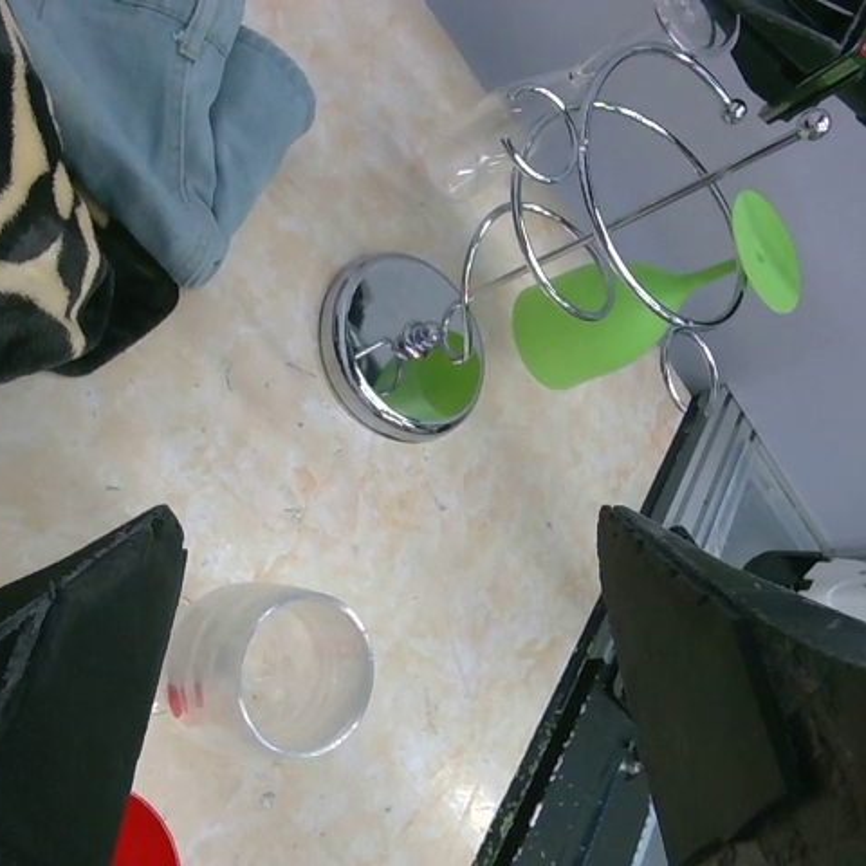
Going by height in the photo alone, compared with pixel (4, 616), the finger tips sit higher.
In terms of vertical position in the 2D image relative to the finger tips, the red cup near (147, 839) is further down.
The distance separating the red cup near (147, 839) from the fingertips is 15.5 centimeters.
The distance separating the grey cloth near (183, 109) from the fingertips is 37.2 centimeters.
